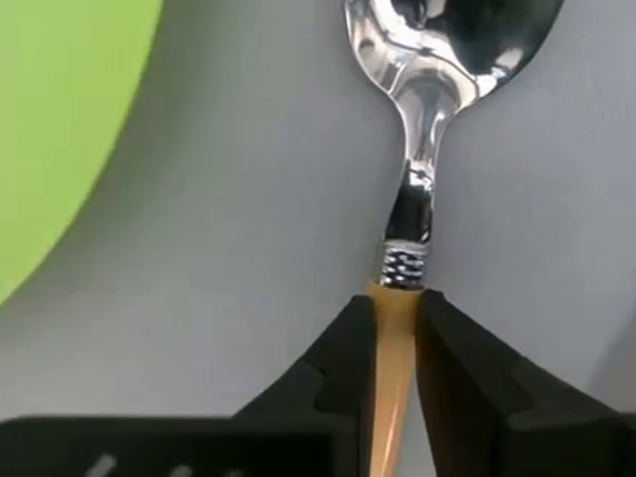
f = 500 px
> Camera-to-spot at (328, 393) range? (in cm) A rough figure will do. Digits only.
6
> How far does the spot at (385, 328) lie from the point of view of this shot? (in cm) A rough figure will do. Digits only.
11
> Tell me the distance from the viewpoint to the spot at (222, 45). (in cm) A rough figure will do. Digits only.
10
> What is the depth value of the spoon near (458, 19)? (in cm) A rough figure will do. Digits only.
9
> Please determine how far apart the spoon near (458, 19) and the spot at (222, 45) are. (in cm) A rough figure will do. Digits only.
5
